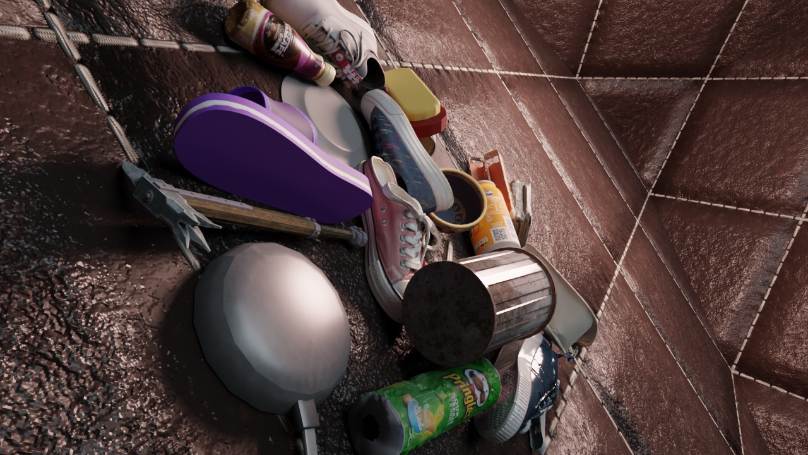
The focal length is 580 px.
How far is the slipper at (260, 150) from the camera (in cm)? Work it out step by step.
Edges: (177, 115), (366, 209)
Real size across the view ≈ 23.5 cm
Size in pixels = √((366 - 177)² + (209 - 115)²) = 211 px
Depth = focal length × real size / size in pixels = 580 × 23.5 / 211 = 64.6 cm
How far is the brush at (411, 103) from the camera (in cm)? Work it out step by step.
Edges: (393, 68), (438, 133)
Real size across the view ≈ 13.2 cm
Size in pixels = √((438 - 393)² + (133 - 68)²) = 79 px
Depth = focal length × real size / size in pixels = 580 × 13.2 / 79 = 96.9 cm
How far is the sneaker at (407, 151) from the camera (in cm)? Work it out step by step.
Edges: (365, 92), (442, 211)
Real size across the view ≈ 21.7 cm
Size in pixels = √((442 - 365)² + (211 - 92)²) = 142 px
Depth = focal length × real size / size in pixels = 580 × 21.7 / 142 = 88.6 cm
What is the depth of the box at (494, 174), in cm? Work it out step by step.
Edges: (491, 150), (513, 218)
Real size across the view ≈ 14.2 cm
Size in pixels = √((513 - 491)² + (218 - 150)²) = 71 px
Depth = focal length × real size / size in pixels = 580 × 14.2 / 71 = 116.0 cm
